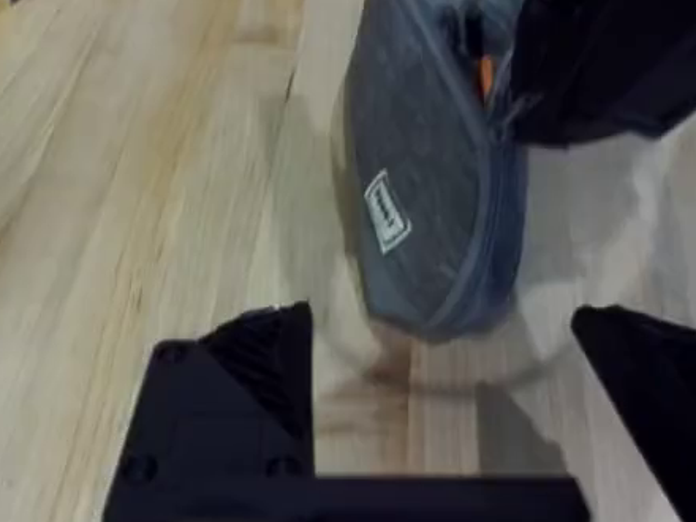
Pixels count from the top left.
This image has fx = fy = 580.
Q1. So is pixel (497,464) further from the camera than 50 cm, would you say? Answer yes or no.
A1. no

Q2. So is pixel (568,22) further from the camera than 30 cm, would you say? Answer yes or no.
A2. no

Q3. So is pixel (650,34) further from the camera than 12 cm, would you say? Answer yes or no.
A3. yes

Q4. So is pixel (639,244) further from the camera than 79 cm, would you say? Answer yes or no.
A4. no

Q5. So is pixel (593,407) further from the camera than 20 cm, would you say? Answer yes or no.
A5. yes

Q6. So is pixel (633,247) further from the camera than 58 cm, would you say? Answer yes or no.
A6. no

